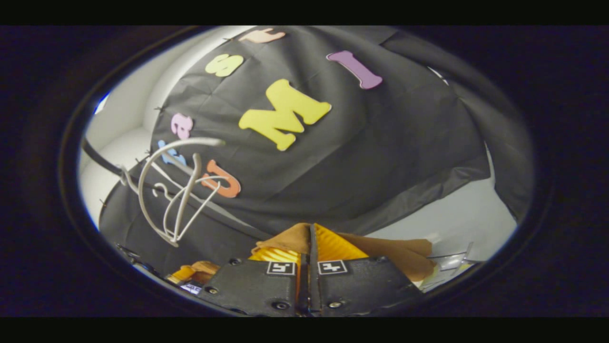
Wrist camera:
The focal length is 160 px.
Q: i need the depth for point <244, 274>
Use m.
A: Point <244, 274> lies at roughly 0.068 m from the camera.
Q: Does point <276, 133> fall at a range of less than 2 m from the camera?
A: Yes
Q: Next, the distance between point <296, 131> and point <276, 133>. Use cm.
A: The distance from point <296, 131> to point <276, 133> is 11.1 cm.
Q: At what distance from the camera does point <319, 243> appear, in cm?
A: The z-distance from the camera to point <319, 243> is 11.2 cm.
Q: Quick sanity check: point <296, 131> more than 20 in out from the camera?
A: Yes
